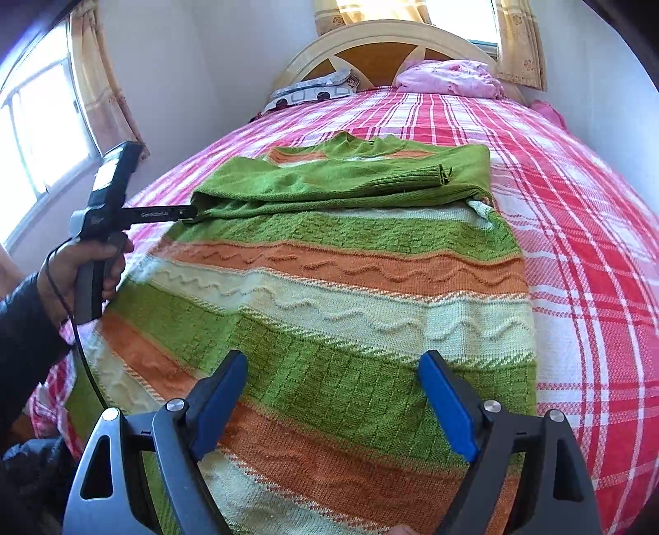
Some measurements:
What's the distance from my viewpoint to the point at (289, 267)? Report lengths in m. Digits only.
0.172
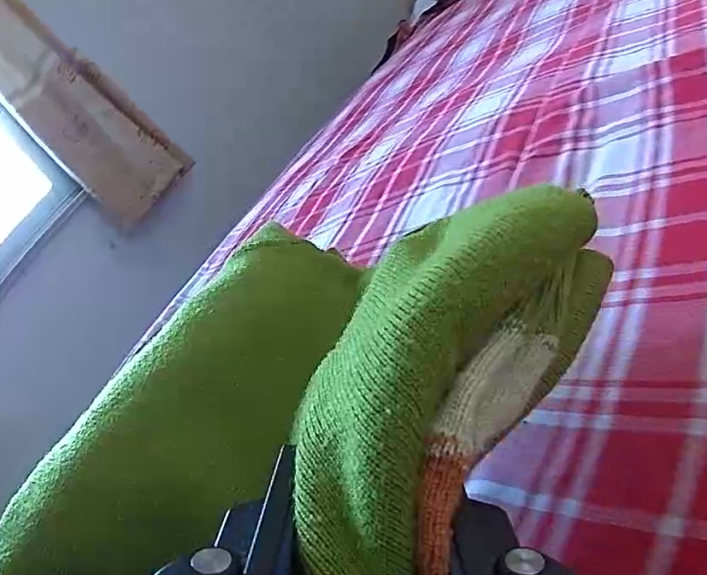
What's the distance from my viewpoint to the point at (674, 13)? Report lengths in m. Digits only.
0.392
